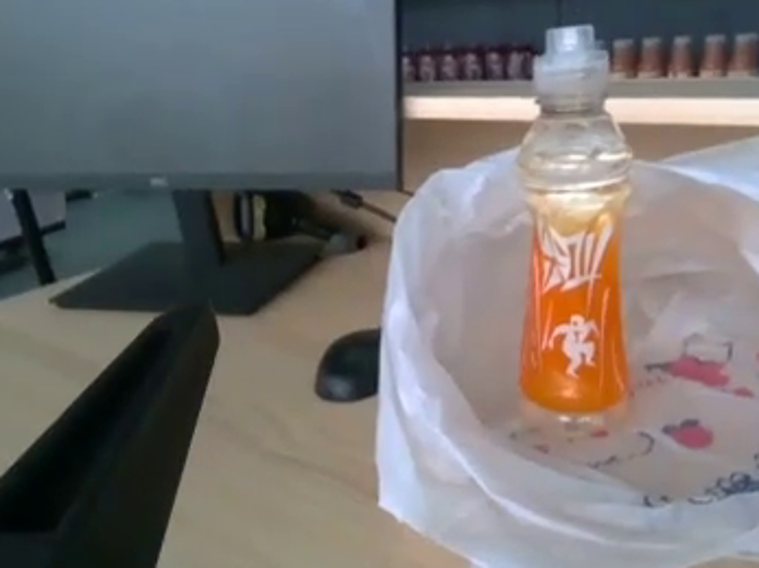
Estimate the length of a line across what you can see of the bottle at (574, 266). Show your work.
Physical span ~ 23.7 cm
Edge pixels: (574, 27), (574, 429)
Span in pixels = 429 - 27 = 402 px
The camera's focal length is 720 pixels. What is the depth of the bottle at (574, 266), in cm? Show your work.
Distance = focal length * physical span / span in pixels = 720 * 23.7 / 402 = 42.4 cm
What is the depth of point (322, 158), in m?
0.678
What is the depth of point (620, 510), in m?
0.363
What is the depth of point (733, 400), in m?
0.485
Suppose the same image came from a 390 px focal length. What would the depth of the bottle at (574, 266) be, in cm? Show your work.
Distance = focal length * physical span / span in pixels = 390 * 23.7 / 402 = 23.0 cm
